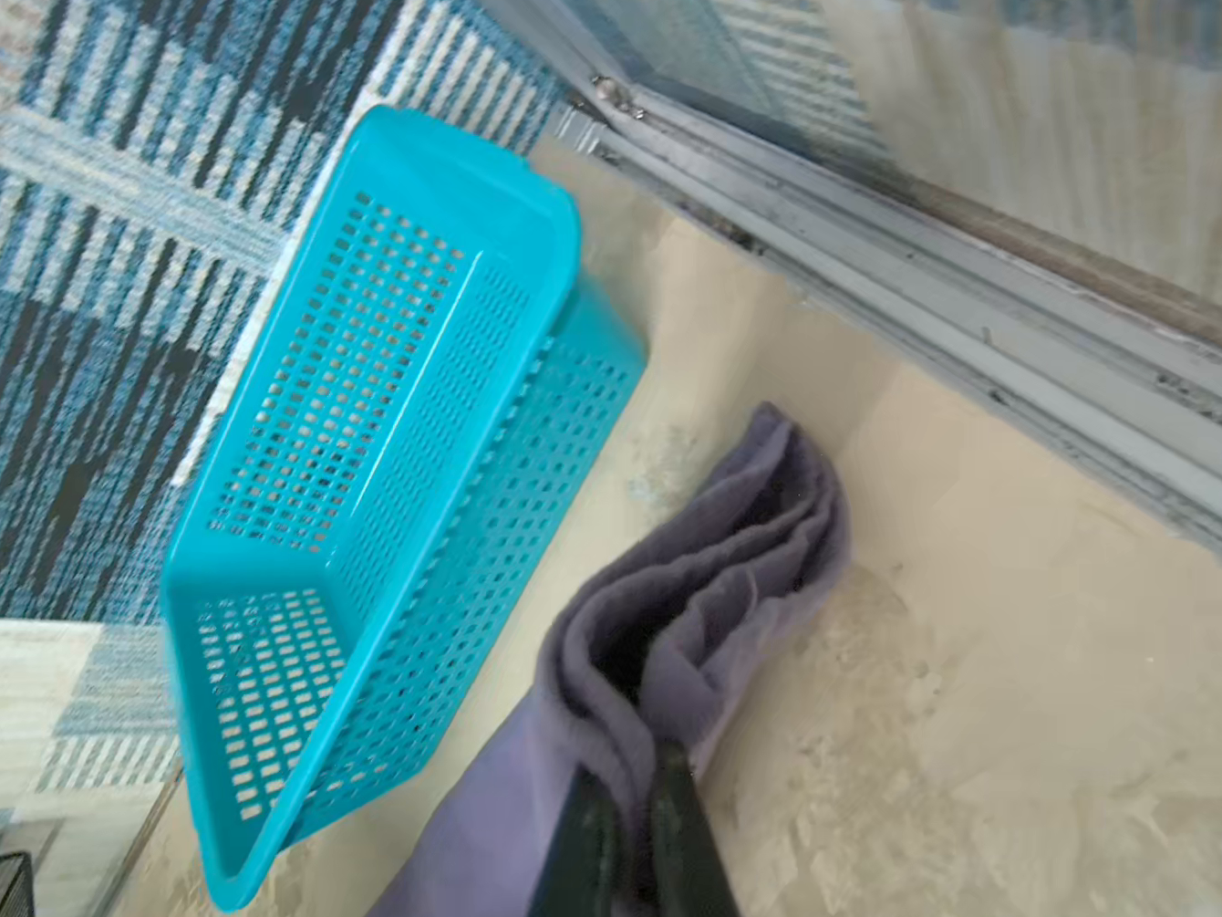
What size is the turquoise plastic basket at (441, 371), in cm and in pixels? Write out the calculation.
Actual size ≈ 35.2 cm
Edges: (203, 864), (534, 174)
Size in the image = √((534 - 203)² + (864 - 174)²) = 765 px
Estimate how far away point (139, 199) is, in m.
0.386
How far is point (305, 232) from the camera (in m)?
0.411
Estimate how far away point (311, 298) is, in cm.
41.8
